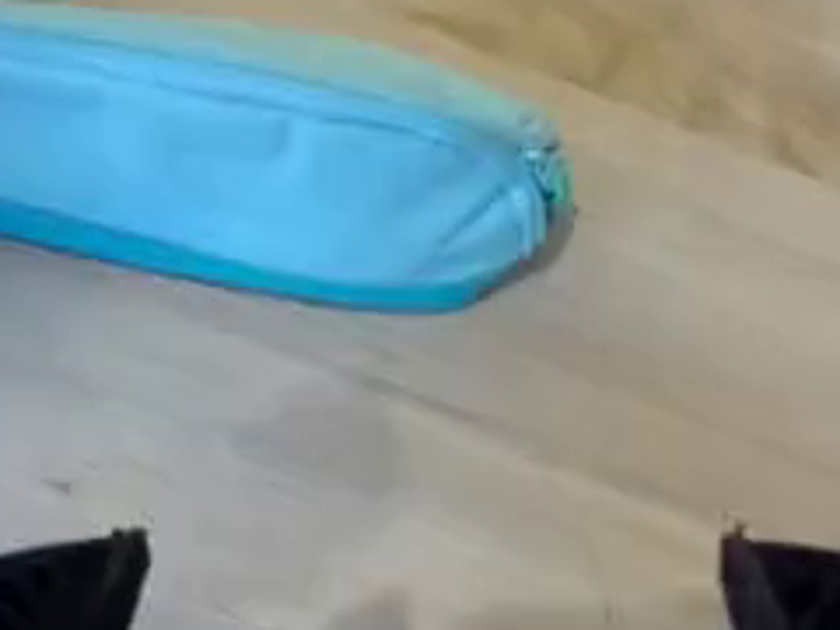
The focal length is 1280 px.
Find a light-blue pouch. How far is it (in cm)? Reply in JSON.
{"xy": [285, 166], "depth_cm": 40.9}
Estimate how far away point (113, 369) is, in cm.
47.3
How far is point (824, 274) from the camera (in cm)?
47.8
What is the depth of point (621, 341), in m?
0.475
